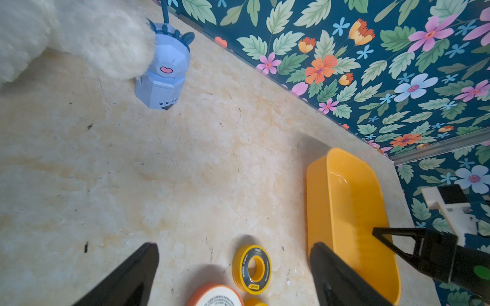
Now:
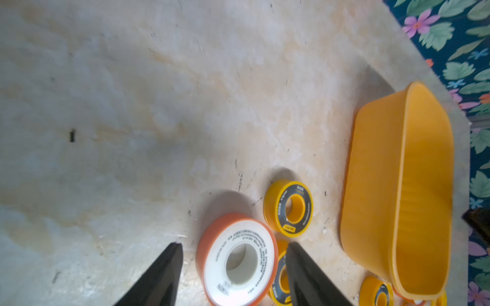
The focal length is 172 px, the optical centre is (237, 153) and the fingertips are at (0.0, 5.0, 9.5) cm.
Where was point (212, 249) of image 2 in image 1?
out of view
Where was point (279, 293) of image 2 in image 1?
out of view
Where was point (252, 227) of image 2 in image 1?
[222, 292]
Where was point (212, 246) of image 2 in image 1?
out of view
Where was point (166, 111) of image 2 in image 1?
[152, 213]
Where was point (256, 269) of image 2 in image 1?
out of view
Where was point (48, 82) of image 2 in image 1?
[72, 213]
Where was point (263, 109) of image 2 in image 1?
[223, 193]
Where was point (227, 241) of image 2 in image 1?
out of view
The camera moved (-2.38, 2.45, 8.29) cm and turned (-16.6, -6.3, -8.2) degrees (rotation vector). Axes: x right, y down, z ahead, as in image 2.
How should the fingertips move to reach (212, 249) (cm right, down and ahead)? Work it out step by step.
In image 1: out of view, so can't triangulate
Estimated depth: about 13.3 cm
Right of the camera: about -1.9 cm
Down from the camera: about 7.0 cm
Offset = (right, down, depth) - fingertips = (-1.9, 7.0, 13.3) - (0.0, 5.0, 9.5) = (-1.9, 2.0, 3.8) cm
If I closed now, would that point be between the fingertips? no
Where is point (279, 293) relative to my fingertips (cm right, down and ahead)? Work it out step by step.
In image 1: out of view, so can't triangulate
Estimated depth: about 16.9 cm
Right of the camera: about 4.1 cm
Down from the camera: about 13.0 cm
Offset = (right, down, depth) - fingertips = (4.1, 13.0, 16.9) - (0.0, 5.0, 9.5) = (4.1, 8.0, 7.4) cm
If I closed now, would that point be between the fingertips? no
